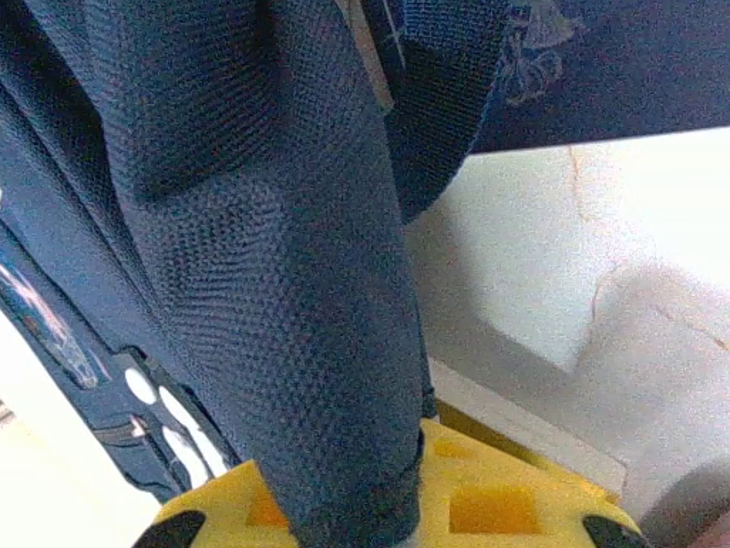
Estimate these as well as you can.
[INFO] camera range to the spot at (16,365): 628 mm
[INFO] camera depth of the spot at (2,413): 791 mm
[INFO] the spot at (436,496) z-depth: 70 mm
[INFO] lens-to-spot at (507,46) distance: 137 mm
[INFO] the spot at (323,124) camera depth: 73 mm
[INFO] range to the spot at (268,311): 66 mm
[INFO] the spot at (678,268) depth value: 147 mm
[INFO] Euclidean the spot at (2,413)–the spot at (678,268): 891 mm
